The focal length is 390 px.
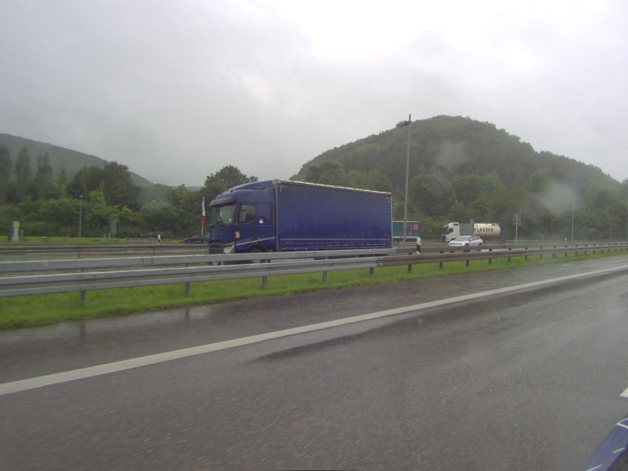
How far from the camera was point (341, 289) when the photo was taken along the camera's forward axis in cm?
1055

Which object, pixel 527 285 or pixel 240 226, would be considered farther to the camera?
pixel 240 226

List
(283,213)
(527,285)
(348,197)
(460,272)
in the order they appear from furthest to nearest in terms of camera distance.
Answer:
(348,197) > (283,213) > (460,272) > (527,285)

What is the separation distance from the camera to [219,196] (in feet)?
57.7

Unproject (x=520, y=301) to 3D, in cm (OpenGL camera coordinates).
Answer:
(449, -138, -848)

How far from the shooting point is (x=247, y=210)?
16.6 meters

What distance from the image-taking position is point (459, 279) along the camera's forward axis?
40.1ft

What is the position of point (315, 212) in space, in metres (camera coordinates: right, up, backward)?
(0.08, 1.06, -18.94)

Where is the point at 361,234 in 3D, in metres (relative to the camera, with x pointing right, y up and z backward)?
(2.55, 0.05, -20.95)

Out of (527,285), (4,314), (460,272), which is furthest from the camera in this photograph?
(460,272)

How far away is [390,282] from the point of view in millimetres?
11734

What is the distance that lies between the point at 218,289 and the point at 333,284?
121 inches

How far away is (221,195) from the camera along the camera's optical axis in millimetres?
17250

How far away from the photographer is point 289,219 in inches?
706

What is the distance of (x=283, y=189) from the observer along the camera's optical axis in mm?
17711

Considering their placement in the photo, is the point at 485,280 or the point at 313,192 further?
the point at 313,192

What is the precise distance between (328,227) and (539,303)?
12064 mm

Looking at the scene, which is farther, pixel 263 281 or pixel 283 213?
pixel 283 213

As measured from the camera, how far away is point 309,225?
1861 cm

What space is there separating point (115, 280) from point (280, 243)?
10.5m

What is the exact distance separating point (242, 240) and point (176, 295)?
8.31 m

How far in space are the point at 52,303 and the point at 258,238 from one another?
33.3 ft

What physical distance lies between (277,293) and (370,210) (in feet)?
43.8
